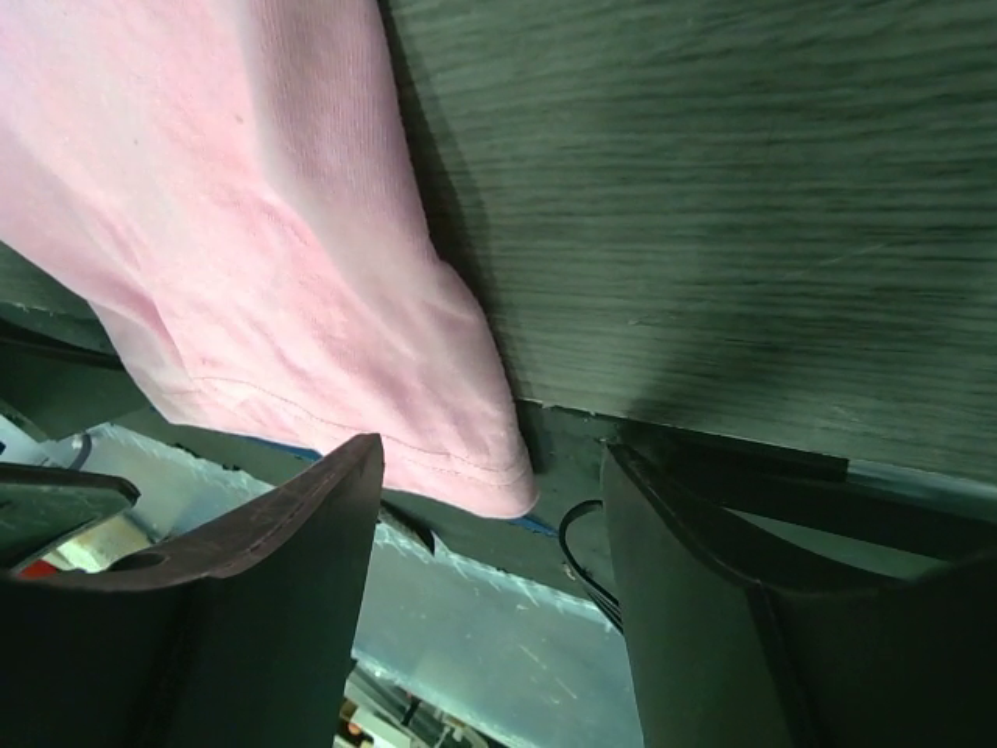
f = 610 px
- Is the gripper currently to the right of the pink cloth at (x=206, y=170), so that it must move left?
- Yes
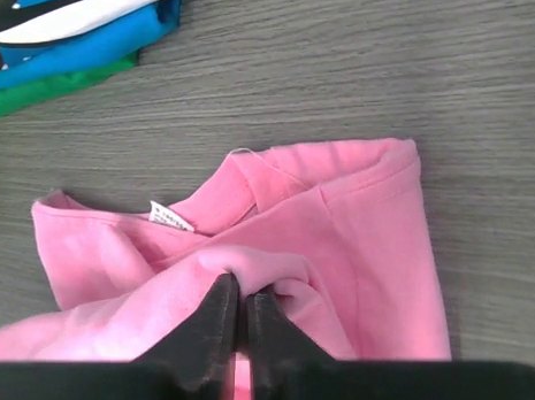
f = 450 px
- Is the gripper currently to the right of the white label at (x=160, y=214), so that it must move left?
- Yes
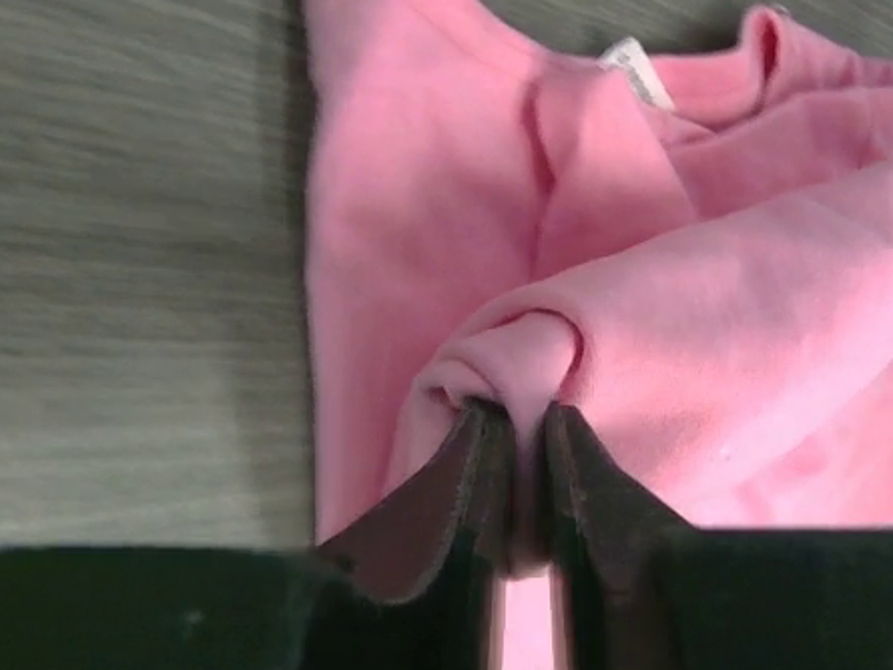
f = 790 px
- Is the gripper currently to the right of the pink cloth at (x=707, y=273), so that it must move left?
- No
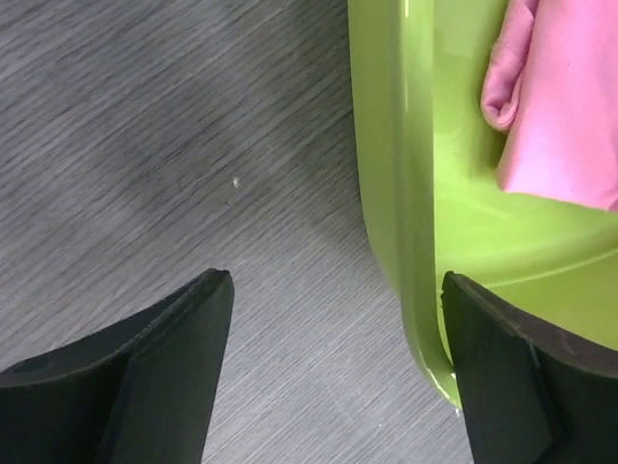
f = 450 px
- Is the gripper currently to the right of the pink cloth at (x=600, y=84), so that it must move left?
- No
